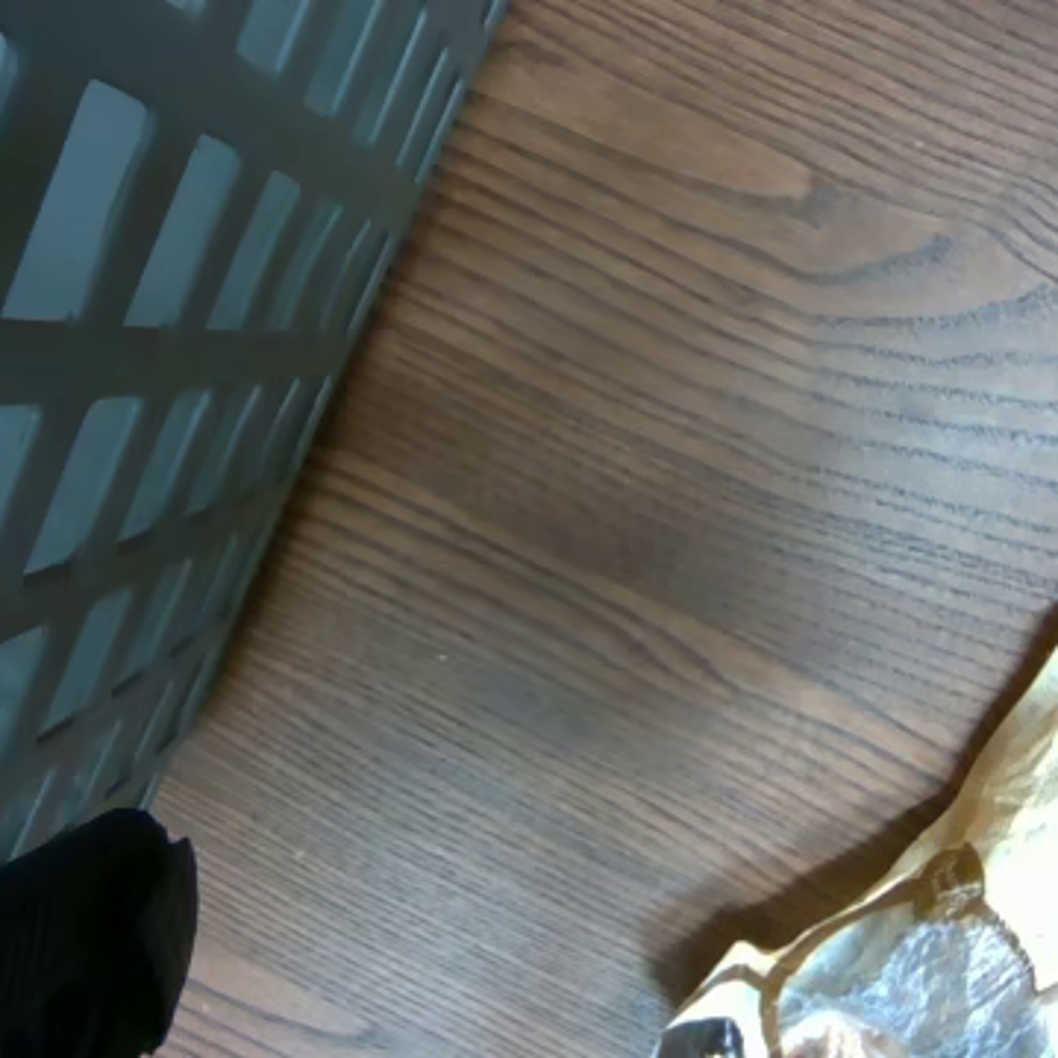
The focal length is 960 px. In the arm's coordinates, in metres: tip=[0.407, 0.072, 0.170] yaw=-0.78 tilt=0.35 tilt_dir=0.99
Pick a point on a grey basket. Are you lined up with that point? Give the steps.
Grey basket: pixel (51, 204)
Going straight down, the gripper lands at: (673, 579)
Gap right in the image ~ -0.058 m
Gap up in the image ~ 0.065 m
Image right, in the arm's axes = (cos(yaw), sin(yaw)) = (cos(-0.78), sin(-0.78)) = (0.711, -0.703)
Image up, in the arm's axes = (-sin(yaw), cos(yaw)) = (0.703, 0.711)
Move = gap right * image right + gap up * image up = -0.058 * (0.711, -0.703) + 0.065 * (0.703, 0.711) = (0.004, 0.087) m
New position = tip + move = (0.407, 0.072) + (0.004, 0.087) = (0.411, 0.159) m
Length of the move = sqrt(0.004**2 + 0.087**2) = 0.087 m
Lined up (within 0.02 m)? 0.087 >= 0.02, so no
